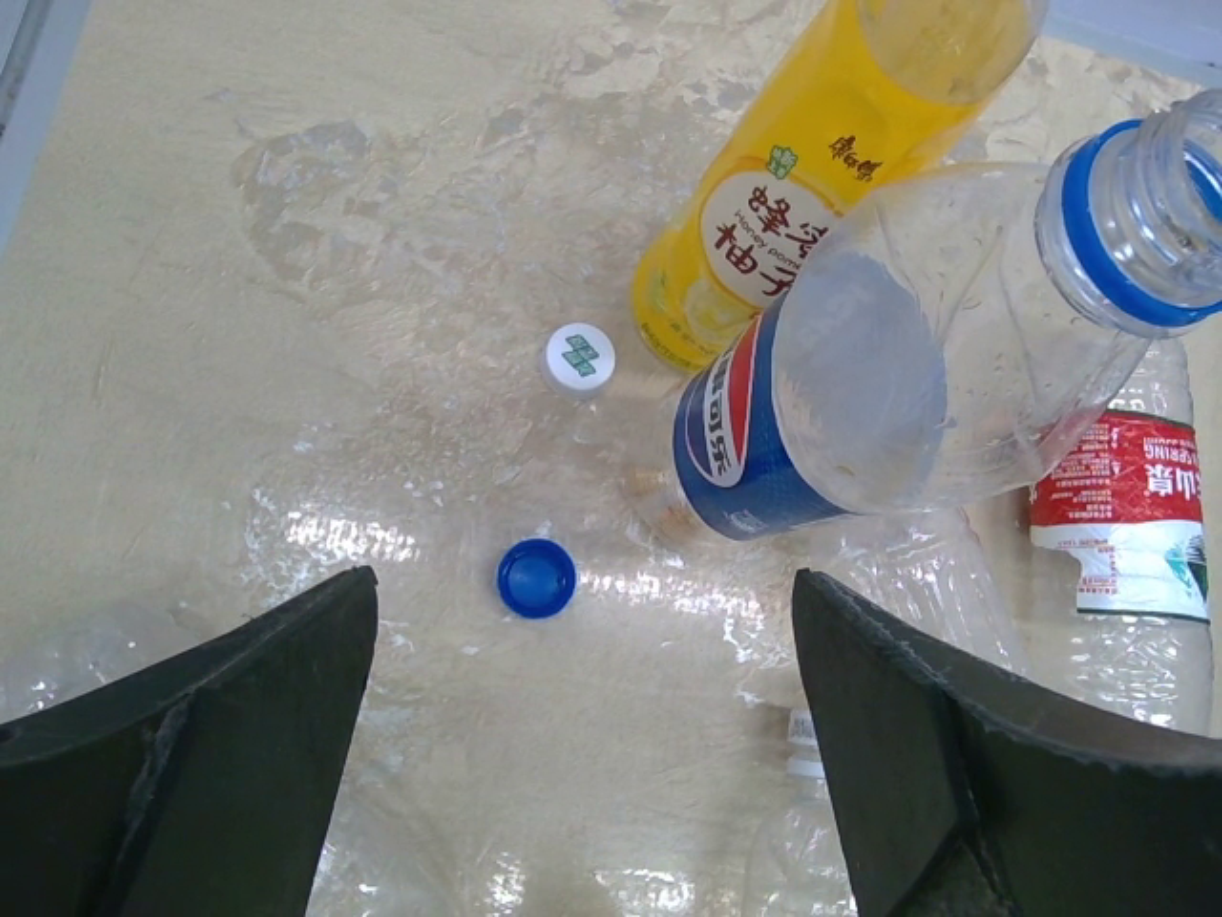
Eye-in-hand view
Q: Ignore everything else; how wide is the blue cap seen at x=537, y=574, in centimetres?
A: Roughly 3.0 cm
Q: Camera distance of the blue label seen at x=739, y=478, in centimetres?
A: Roughly 20.5 cm
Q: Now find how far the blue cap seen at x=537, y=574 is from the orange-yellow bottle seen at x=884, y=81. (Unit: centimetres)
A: Roughly 20.3 cm
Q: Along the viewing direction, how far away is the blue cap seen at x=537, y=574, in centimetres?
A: Roughly 29.2 cm
